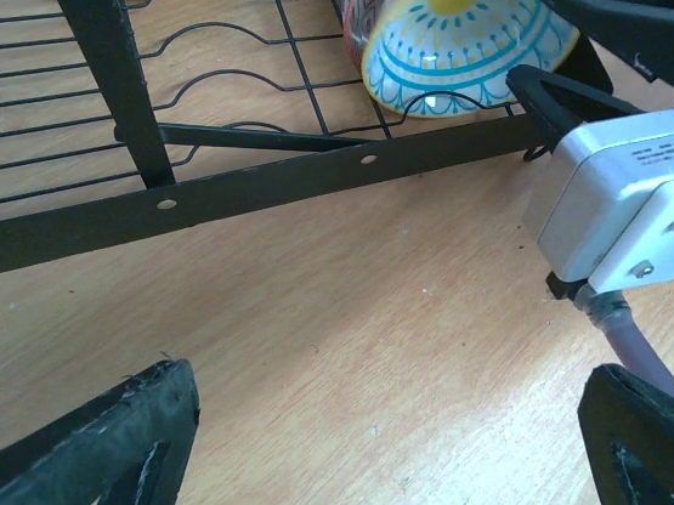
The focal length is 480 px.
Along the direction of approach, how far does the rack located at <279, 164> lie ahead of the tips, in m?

0.129 m

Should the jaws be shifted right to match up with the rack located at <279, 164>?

no

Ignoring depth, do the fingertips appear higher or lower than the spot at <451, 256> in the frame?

lower

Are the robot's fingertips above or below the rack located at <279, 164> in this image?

below

